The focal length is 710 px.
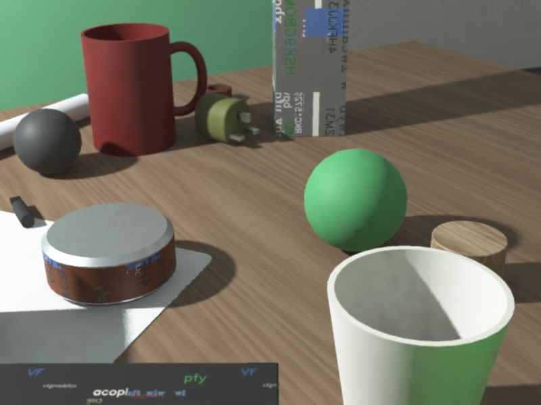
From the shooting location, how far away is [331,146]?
2.286 ft

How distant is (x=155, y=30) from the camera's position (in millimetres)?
693

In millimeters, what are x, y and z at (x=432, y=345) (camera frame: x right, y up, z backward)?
(63, -56, -278)

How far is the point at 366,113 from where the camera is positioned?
785mm

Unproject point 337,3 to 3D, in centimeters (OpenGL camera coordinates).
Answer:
(6.2, 18.6, -66.5)

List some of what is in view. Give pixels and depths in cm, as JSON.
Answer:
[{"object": "can", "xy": [109, 254], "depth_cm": 43.5}, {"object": "plug", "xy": [223, 118], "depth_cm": 67.8}, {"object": "ball", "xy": [47, 141], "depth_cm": 60.4}, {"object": "mug", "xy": [134, 87], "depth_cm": 64.8}]

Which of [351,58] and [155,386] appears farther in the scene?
[351,58]

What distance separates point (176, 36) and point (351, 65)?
31.4 cm

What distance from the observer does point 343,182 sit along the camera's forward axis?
18.46 inches

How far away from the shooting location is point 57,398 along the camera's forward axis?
0.259 meters

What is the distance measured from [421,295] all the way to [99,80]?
0.406m

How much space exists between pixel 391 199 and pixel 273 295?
0.101 metres

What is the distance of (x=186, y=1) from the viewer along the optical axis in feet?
3.666

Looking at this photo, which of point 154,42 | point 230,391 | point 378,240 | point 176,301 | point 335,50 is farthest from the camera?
point 335,50

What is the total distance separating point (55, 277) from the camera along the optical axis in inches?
17.49

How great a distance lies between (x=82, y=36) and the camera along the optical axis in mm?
648

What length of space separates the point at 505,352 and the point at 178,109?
42.0cm

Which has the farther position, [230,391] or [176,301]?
[176,301]
